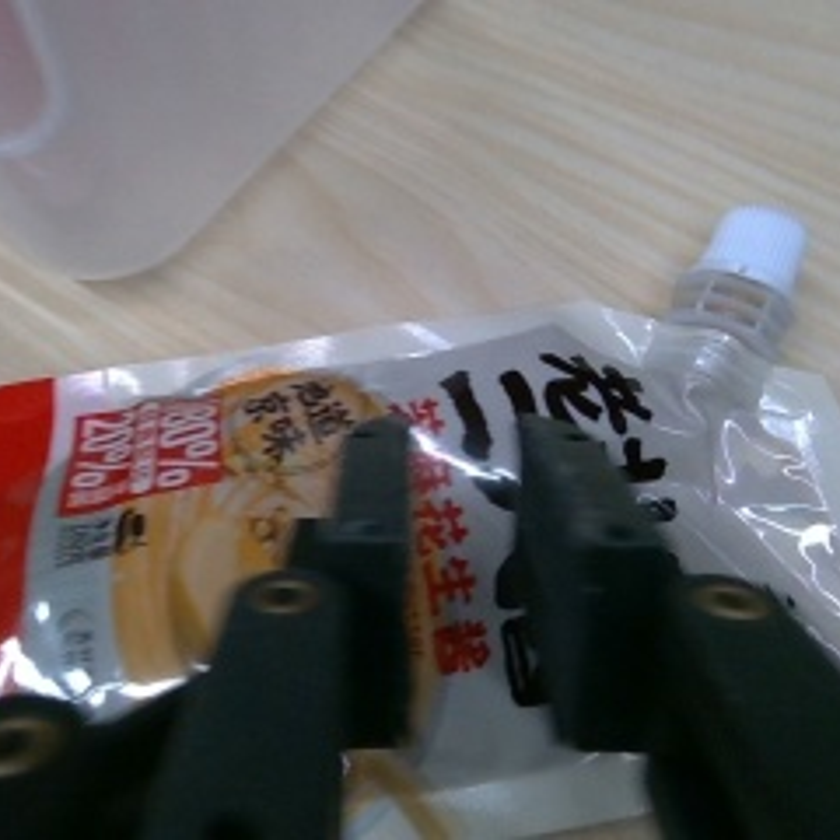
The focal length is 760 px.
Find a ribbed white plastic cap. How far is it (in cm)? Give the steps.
Location: (757, 250)
Edge pixels: (714, 231), (800, 260)
Apparent size = sqrt((800 - 714)^2 + (260 - 231)^2) = 91 px
Actual size: about 1.6 cm
Distance = focal length * actual size / apparent size = 760 * 1.6 / 91 = 13.4 cm
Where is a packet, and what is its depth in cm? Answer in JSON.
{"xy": [138, 474], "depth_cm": 13.1}
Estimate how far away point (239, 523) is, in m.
0.12
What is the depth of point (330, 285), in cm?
16.1
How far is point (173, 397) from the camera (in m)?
0.15
